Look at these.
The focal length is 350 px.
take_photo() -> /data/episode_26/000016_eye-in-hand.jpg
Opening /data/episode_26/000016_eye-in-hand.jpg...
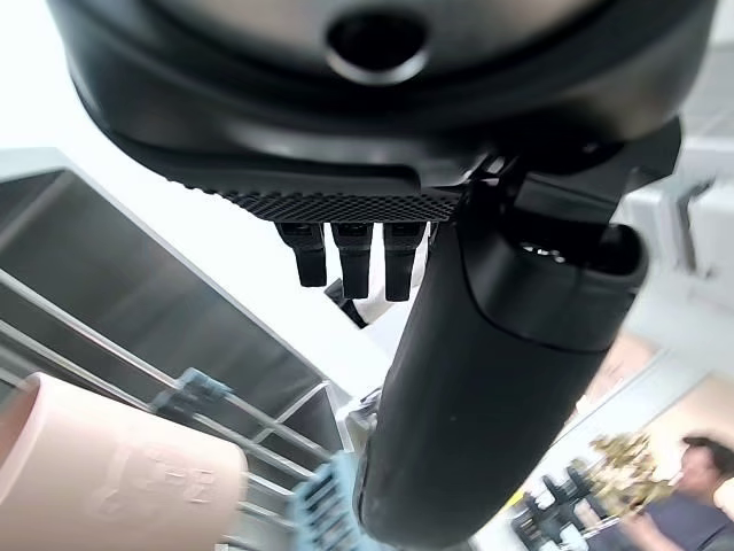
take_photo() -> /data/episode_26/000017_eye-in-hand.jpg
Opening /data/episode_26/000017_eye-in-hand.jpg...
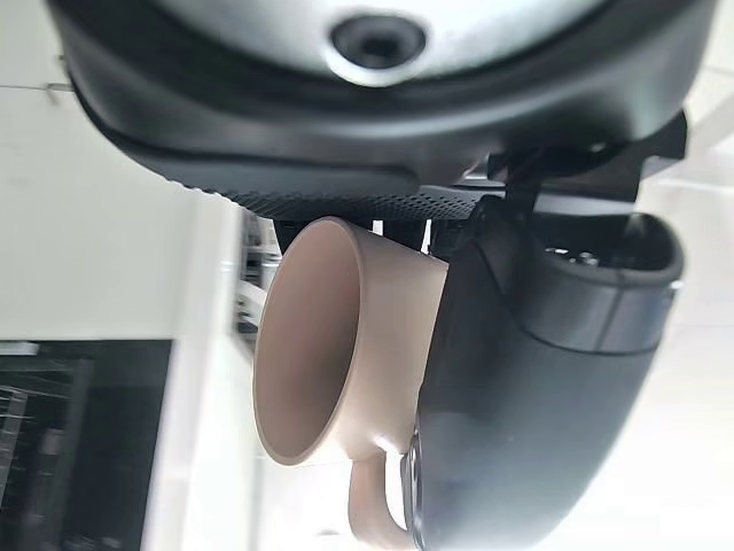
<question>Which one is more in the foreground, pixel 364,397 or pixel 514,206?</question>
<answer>pixel 514,206</answer>
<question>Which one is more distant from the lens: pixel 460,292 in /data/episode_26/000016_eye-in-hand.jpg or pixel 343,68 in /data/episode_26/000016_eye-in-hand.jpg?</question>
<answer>pixel 460,292 in /data/episode_26/000016_eye-in-hand.jpg</answer>
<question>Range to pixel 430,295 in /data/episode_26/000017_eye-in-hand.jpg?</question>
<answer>10.2 cm</answer>
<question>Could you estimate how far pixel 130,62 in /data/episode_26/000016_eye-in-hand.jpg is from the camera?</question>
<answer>4.6 cm</answer>
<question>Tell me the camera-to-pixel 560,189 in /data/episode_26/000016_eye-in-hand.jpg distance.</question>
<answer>6.1 cm</answer>
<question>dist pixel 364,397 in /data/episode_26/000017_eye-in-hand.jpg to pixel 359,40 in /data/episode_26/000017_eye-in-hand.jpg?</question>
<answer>7.6 cm</answer>
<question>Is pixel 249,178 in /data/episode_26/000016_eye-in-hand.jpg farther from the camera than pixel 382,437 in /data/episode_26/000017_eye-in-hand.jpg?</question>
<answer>no</answer>
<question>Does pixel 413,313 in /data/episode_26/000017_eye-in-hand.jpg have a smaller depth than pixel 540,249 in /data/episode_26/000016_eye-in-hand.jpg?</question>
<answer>no</answer>
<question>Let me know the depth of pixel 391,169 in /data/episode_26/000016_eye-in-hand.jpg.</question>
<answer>6.3 cm</answer>
